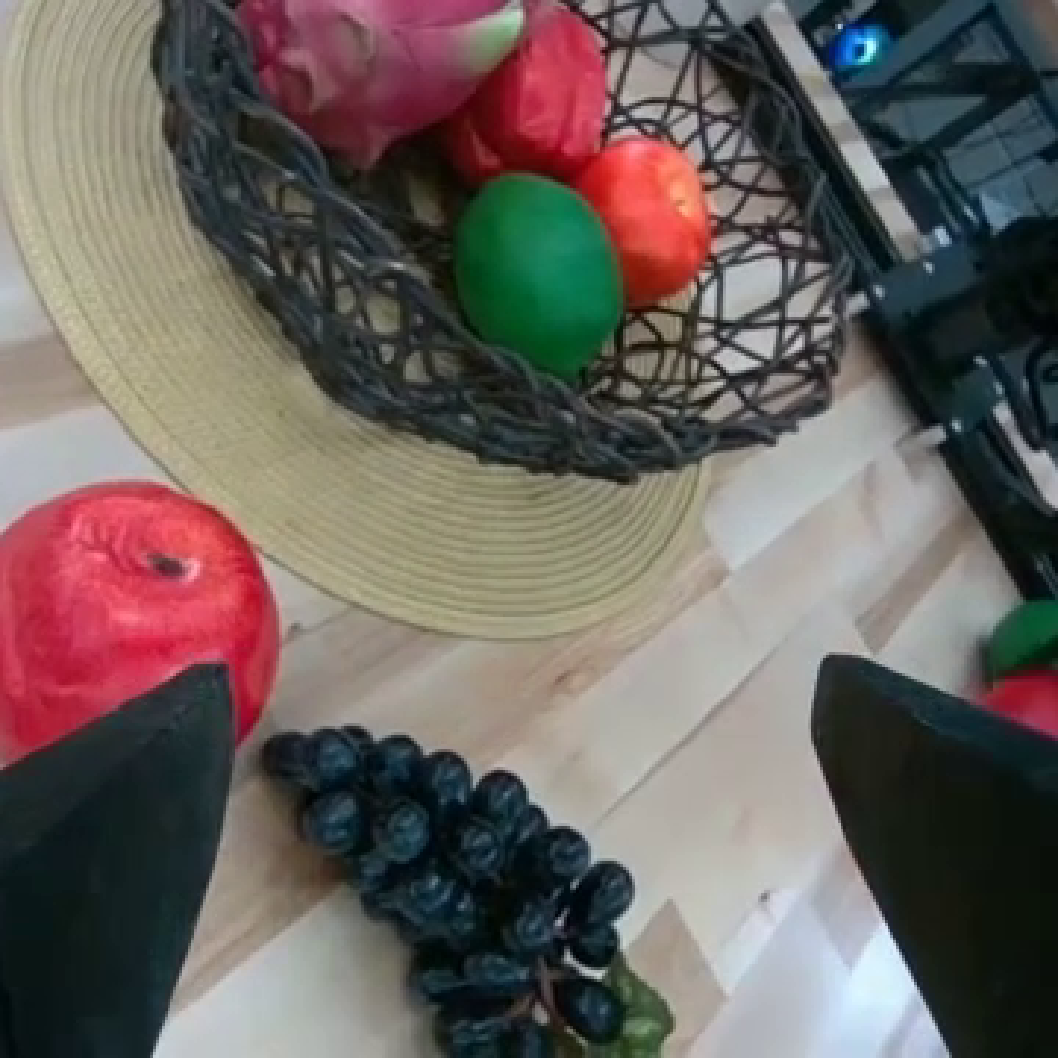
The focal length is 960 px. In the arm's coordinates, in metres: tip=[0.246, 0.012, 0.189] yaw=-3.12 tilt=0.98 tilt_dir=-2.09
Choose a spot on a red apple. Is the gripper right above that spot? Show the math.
Red apple: pixel (119, 592)
Where the gripper would land: (24, 867)
Gap right in the picture: about -0.008 m (measured in the arm's xy plane; from this camera angle, the point appears right of the landing spot)
Gap up in the picture: about 0.054 m
Picture right, in the arm's axes = (cos(yaw), sin(yaw)) = (cos(-3.12), sin(-3.12)) = (-1.000, -0.022)
Picture up, in the arm's axes = (-sin(yaw), cos(yaw)) = (0.022, -1.000)
Move = gap right * picture right + gap up * picture up = -0.008 * (-1.000, -0.022) + 0.054 * (0.022, -1.000) = (0.009, -0.054) m
Goal = tip + move = (0.246, 0.012) + (0.009, -0.054) = (0.255, -0.042) m
Distance to move = sqrt(0.009^2 + (-0.054)^2) = 0.055 m
Lined up (within 0.02 m)? 0.055 >= 0.02, so no
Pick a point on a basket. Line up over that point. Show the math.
Basket: pixel (706, 380)
Where the gripper would land: (24, 867)
Gap right in the picture: about 0.255 m
Gap up in the picture: about 0.229 m
Picture right, in the arm's axes = (cos(yaw), sin(yaw)) = (cos(-3.12), sin(-3.12)) = (-1.000, -0.022)
Picture up, in the arm's axes = (-sin(yaw), cos(yaw)) = (0.022, -1.000)
Move = gap right * picture right + gap up * picture up = 0.255 * (-1.000, -0.022) + 0.229 * (0.022, -1.000) = (-0.250, -0.235) m
Goal = tip + move = (0.246, 0.012) + (-0.250, -0.235) = (-0.004, -0.223) m
Distance to move = sqrt((-0.250)^2 + (-0.235)^2) = 0.343 m
Already lined up (within 0.02 m)? 0.343 >= 0.02, so no
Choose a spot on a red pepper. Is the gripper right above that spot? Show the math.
Red pepper: pixel (530, 121)
Where the gripper would land: (24, 867)
Gap right in the picture: about 0.135 m
Gap up in the picture: about 0.302 m
Picture right, in the arm's axes = (cos(yaw), sin(yaw)) = (cos(-3.12), sin(-3.12)) = (-1.000, -0.022)
Picture up, in the arm's axes = (-sin(yaw), cos(yaw)) = (0.022, -1.000)
Move = gap right * picture right + gap up * picture up = 0.135 * (-1.000, -0.022) + 0.302 * (0.022, -1.000) = (-0.128, -0.305) m
Goal = tip + move = (0.246, 0.012) + (-0.128, -0.305) = (0.118, -0.293) m
Distance to move = sqrt((-0.128)^2 + (-0.305)^2) = 0.331 m
Lined up (within 0.02 m)? 0.331 >= 0.02, so no
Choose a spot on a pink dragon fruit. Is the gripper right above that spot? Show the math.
Pink dragon fruit: pixel (365, 63)
Where the gripper would land: (24, 867)
Gap right in the picture: about 0.051 m
Gap up in the picture: about 0.274 m
Picture right, in the arm's axes = (cos(yaw), sin(yaw)) = (cos(-3.12), sin(-3.12)) = (-1.000, -0.022)
Picture up, in the arm's axes = (-sin(yaw), cos(yaw)) = (0.022, -1.000)
Move = gap right * picture right + gap up * picture up = 0.051 * (-1.000, -0.022) + 0.274 * (0.022, -1.000) = (-0.045, -0.275) m
Goal = tip + move = (0.246, 0.012) + (-0.045, -0.275) = (0.201, -0.263) m
Distance to move = sqrt((-0.045)^2 + (-0.275)^2) = 0.279 m
Lined up (within 0.02 m)? 0.279 >= 0.02, so no
